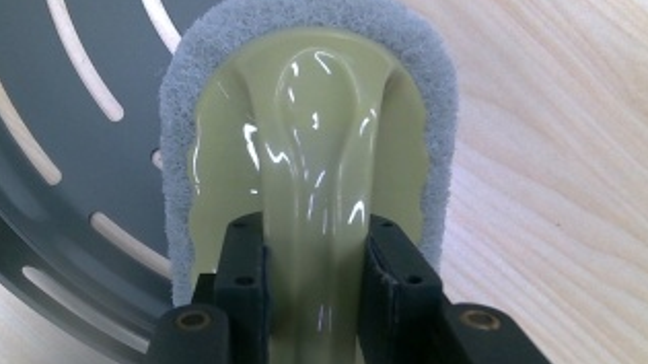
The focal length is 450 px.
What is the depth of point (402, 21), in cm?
10.0
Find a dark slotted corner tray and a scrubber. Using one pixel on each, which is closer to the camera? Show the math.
Dark slotted corner tray: at (44, 237), depth ≈ 20.3 cm
Scrubber: at (309, 91), depth ≈ 9.2 cm
Depths: 9.2 < 20.3
Closer: scrubber
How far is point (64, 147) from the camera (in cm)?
20.2
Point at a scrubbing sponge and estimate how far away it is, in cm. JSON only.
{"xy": [307, 3], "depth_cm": 9.8}
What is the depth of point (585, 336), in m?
0.214
